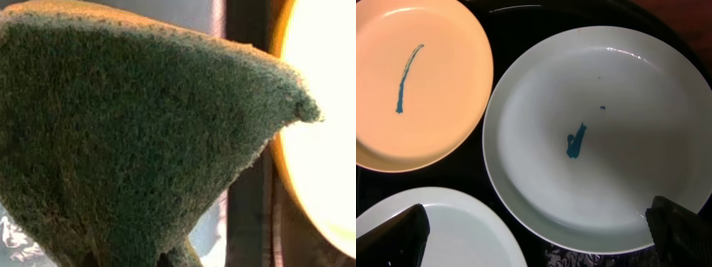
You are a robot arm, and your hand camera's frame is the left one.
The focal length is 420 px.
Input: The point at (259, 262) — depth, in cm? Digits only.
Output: 20.4
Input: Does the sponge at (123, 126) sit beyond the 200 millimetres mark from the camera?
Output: No
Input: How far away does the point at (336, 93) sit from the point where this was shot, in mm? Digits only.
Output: 231
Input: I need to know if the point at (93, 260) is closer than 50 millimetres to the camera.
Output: No
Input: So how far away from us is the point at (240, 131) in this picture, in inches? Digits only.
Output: 3.5
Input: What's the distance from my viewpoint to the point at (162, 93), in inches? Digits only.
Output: 3.2
